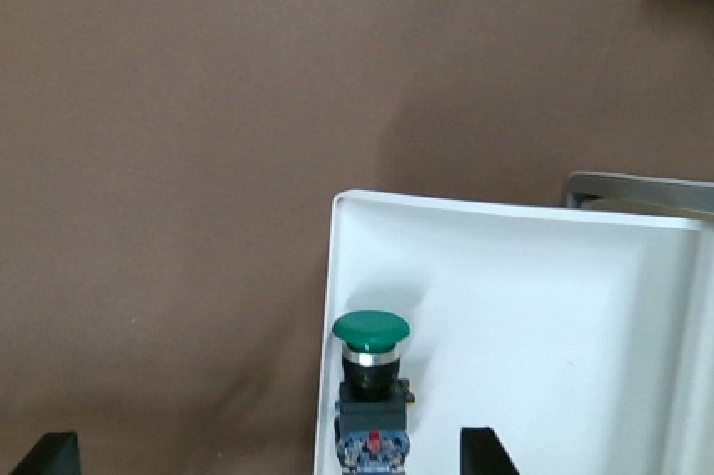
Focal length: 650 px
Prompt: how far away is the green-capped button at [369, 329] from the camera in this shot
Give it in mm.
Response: 316

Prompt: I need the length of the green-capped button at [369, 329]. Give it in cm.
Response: 3.8

